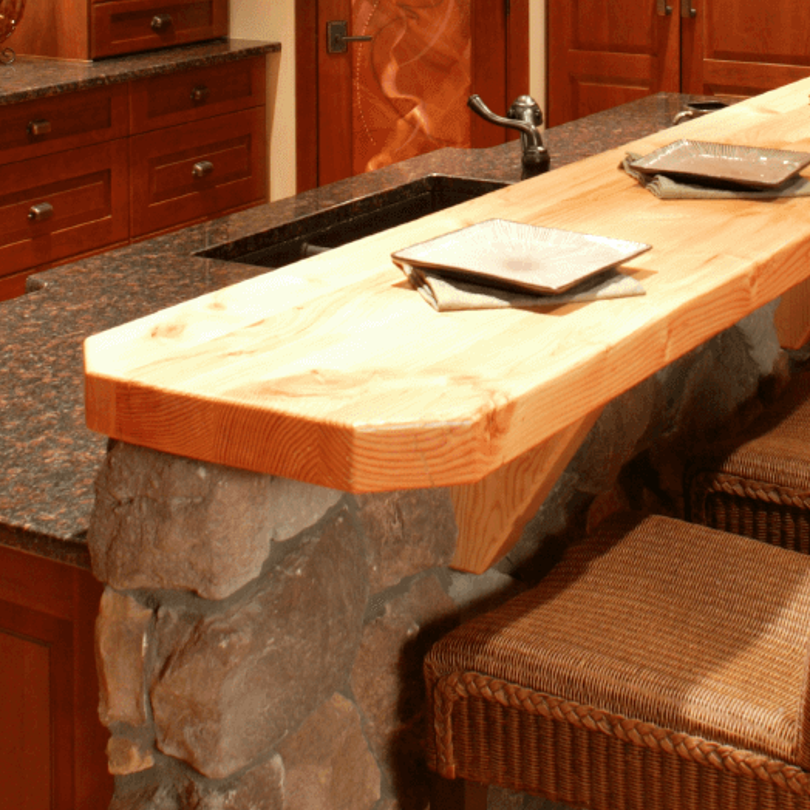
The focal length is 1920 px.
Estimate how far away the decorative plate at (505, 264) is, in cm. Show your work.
Edges: (393, 259), (649, 247)
Real size ≈ 26.3 cm
Size in pixels = √((649 - 393)² + (259 - 247)²) = 256 px
Distance from the camera = focal length · real size / size in pixels = 1920 · 26.3 / 256 = 197.2 cm
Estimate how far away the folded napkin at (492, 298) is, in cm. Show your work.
Edges: (409, 286), (645, 292)
Real size ≈ 23.3 cm
Size in pixels = √((645 - 409)² + (292 - 286)²) = 236 px
Distance from the camera = focal length · real size / size in pixels = 1920 · 23.3 / 236 = 189.6 cm
